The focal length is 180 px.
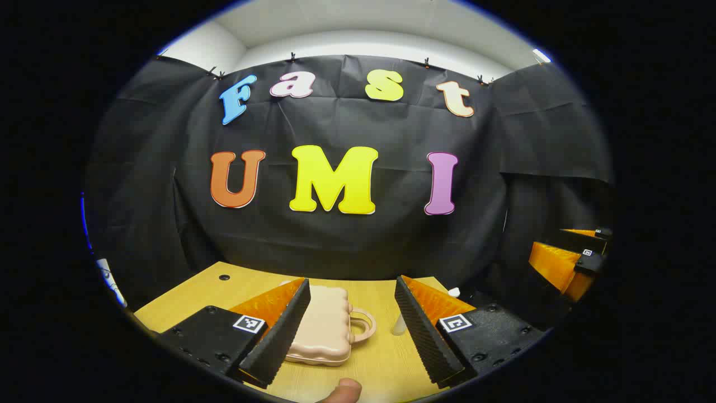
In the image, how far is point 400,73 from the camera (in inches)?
26.67

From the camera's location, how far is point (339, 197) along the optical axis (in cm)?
67.8

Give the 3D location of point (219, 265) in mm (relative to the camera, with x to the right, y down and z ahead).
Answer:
(-676, 342, 628)

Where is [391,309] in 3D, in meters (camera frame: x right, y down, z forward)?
(0.119, 0.412, 0.504)

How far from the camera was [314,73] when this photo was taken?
0.65 meters

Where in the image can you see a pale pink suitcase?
[322,327]

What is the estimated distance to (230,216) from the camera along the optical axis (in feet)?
2.11

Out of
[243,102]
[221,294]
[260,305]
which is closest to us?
[260,305]

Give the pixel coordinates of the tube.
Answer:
(400, 324)

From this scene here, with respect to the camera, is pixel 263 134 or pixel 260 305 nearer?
pixel 260 305

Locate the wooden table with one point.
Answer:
(184,296)

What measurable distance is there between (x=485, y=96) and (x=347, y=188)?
100.3 cm

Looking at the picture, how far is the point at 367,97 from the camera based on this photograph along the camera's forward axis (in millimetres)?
673

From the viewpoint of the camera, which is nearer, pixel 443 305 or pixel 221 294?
pixel 443 305

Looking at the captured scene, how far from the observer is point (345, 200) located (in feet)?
2.22

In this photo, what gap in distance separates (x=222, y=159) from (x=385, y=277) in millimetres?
974

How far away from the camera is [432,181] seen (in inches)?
27.33

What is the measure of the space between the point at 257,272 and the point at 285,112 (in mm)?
823

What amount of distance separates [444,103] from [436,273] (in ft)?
3.17

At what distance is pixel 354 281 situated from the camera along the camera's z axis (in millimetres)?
686
